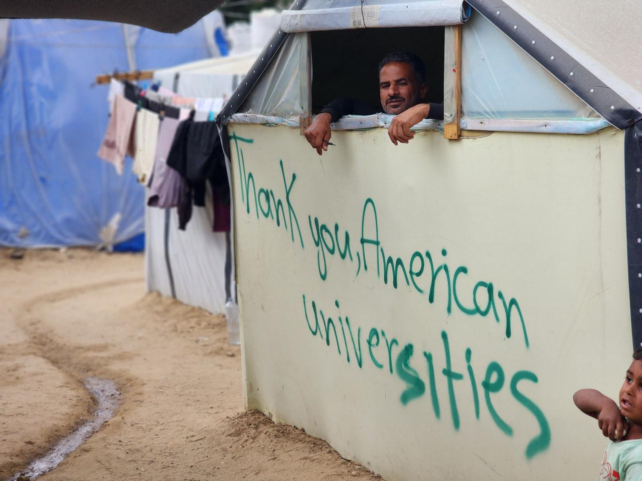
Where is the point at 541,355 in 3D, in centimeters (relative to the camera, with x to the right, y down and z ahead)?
(84, 44, 304)

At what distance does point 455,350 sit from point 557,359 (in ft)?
1.94

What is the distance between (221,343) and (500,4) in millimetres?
5850

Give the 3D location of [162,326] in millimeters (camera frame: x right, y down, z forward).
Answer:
(-1847, 1004, 9281)

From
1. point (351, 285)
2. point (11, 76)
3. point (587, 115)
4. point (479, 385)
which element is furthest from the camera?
point (11, 76)

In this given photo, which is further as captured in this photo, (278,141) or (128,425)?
(128,425)

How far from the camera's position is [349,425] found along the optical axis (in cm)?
436

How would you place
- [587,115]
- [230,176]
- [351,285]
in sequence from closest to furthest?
[587,115] → [351,285] → [230,176]

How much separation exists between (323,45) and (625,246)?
3.18 meters

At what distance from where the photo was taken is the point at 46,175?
568 inches

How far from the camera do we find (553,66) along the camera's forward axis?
282cm

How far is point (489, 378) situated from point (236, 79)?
6290 mm

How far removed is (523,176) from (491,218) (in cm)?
25

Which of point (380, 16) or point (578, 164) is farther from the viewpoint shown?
point (380, 16)

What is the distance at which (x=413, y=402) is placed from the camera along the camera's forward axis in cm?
381

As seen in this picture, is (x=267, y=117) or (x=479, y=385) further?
(x=267, y=117)

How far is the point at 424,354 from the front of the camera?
12.1 ft

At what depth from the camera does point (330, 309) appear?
4.38m

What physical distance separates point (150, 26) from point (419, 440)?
2583 millimetres

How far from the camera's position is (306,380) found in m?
4.71

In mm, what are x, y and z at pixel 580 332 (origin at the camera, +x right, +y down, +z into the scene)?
(932, 331, 2861)

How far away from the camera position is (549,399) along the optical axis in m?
3.02

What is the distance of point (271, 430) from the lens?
194 inches
